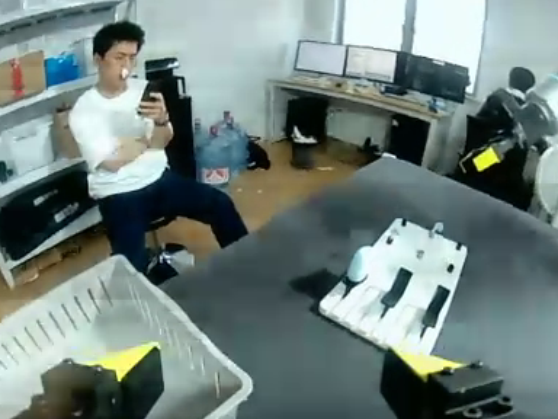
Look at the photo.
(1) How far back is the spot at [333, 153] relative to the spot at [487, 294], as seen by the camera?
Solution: 2.69 m
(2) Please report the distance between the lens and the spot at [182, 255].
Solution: 1.66 m
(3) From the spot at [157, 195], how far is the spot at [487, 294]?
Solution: 1.24 m
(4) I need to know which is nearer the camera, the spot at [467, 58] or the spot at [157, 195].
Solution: the spot at [157, 195]
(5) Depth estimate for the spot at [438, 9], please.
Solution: 2.28 m
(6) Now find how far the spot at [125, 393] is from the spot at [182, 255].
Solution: 1.68 m
